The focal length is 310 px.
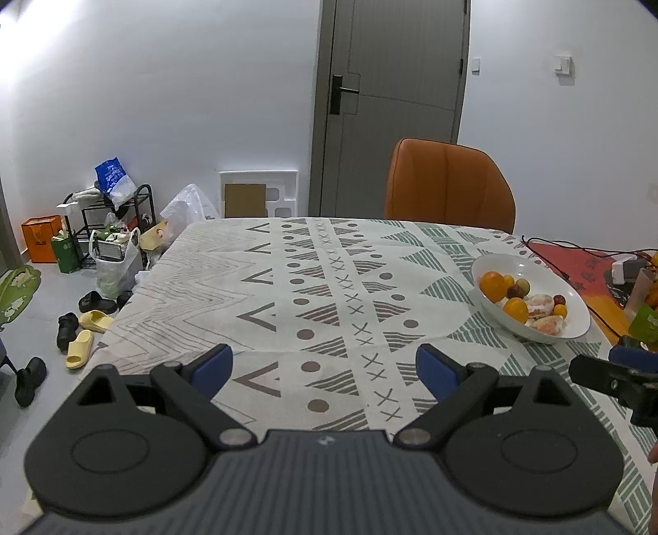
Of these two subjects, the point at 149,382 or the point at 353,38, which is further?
the point at 353,38

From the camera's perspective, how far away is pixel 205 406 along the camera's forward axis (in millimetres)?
70

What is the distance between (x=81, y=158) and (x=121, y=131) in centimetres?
37.2

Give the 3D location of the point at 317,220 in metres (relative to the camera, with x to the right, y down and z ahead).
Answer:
(-0.016, -0.105, 0.587)

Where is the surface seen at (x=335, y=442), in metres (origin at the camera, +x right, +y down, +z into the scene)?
(0.002, 0.035, 0.058)

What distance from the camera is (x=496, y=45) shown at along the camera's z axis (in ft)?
3.47

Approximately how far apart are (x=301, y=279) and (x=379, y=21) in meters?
1.67

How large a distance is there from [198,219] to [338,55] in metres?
1.17

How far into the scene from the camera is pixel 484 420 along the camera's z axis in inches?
2.37

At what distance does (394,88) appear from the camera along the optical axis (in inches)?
57.53

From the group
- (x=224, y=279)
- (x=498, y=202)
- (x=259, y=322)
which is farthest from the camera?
(x=498, y=202)

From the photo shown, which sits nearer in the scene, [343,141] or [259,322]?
[259,322]

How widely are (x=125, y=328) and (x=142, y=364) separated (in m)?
0.07

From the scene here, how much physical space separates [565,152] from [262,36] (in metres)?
1.55

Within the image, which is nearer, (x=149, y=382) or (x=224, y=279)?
(x=149, y=382)

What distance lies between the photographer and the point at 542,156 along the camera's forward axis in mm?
960

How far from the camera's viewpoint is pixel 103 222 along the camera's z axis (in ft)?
5.16

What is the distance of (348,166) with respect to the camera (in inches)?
66.32

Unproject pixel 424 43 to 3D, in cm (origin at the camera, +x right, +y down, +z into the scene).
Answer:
(56.3, -132.4, 131.6)

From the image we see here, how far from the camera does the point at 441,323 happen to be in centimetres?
34.9

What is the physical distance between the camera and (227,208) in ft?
5.50

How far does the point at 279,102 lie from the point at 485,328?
1.57 meters

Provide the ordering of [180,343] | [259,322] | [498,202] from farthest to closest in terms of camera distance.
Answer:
[498,202] → [259,322] → [180,343]
